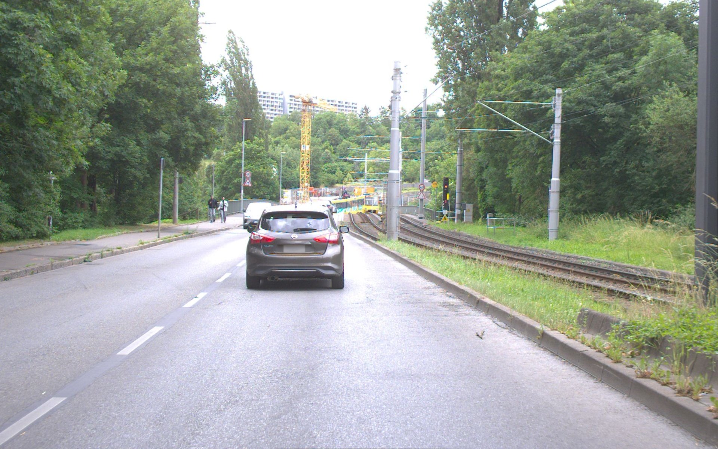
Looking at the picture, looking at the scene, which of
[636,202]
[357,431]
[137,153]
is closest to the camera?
[357,431]

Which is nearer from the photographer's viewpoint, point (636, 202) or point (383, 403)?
point (383, 403)

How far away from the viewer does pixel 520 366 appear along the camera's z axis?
1271cm

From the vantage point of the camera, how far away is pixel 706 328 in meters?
10.6

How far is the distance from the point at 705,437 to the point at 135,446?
12.4 ft

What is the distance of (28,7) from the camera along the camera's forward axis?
2608 cm

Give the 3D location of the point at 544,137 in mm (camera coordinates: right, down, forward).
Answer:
(9391, -4097, 64049)

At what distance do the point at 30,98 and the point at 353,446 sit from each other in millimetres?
20703

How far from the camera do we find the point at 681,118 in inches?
2209

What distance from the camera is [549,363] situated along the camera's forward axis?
1303 centimetres

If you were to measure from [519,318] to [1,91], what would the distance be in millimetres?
18527

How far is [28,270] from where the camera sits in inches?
1069

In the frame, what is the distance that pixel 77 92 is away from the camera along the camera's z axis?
28.8 m

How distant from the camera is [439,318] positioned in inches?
706

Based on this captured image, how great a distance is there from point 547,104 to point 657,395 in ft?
178

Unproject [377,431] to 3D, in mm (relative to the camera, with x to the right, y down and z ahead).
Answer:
(146, 1494, 9124)

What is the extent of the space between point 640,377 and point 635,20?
5635 cm

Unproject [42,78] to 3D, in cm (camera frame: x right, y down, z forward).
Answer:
(-690, -309, 2814)

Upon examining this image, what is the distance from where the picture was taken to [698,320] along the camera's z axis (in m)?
11.4

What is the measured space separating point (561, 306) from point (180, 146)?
45.8 metres

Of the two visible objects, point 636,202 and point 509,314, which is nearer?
point 509,314

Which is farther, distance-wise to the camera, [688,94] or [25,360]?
[688,94]

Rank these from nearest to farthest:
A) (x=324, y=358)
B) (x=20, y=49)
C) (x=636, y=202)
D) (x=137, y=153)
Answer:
(x=324, y=358) → (x=20, y=49) → (x=137, y=153) → (x=636, y=202)
